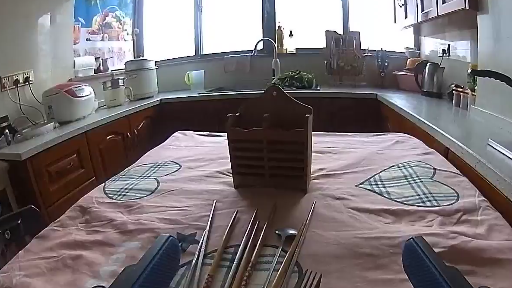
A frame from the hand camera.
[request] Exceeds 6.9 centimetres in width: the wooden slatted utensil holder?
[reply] yes
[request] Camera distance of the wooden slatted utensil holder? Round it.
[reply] It's about 46 centimetres away.
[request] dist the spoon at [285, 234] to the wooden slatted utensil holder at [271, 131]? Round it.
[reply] It's about 18 centimetres.
